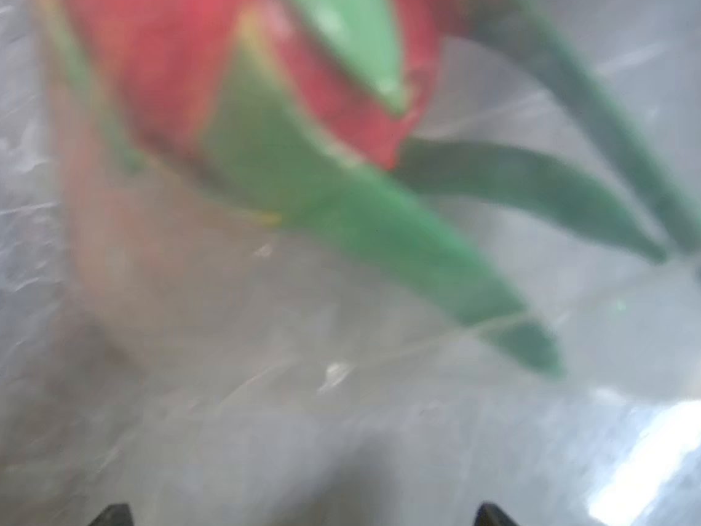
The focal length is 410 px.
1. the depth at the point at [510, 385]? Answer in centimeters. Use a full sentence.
The point at [510, 385] appears at a camera distance of 13.4cm.
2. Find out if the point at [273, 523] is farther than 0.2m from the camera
nope
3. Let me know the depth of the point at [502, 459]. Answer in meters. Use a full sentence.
Looking through the camera, the point at [502, 459] is about 0.130m away.
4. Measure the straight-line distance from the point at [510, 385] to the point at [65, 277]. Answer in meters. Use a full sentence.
As the crow flies, the point at [510, 385] to the point at [65, 277] is 0.169m.
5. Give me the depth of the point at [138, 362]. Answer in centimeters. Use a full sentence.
The camera sees the point at [138, 362] at a depth of 14.4cm.
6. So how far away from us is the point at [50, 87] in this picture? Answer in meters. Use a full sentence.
The distance between the lens and the point at [50, 87] is 0.175m.
